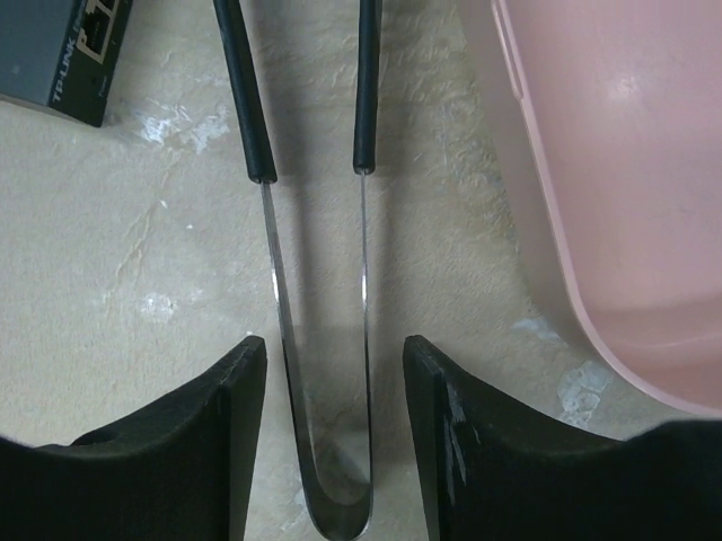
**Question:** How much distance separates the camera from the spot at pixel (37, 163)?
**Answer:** 0.166 m, roughly.

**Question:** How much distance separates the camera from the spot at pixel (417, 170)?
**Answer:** 0.157 m, roughly.

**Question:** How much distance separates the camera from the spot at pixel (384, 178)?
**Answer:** 0.158 m, roughly.

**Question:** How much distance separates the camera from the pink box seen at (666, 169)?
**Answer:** 0.147 m, roughly.

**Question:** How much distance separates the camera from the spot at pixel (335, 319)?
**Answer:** 0.159 m, roughly.

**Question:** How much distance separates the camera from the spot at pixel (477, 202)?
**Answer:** 0.155 m, roughly.

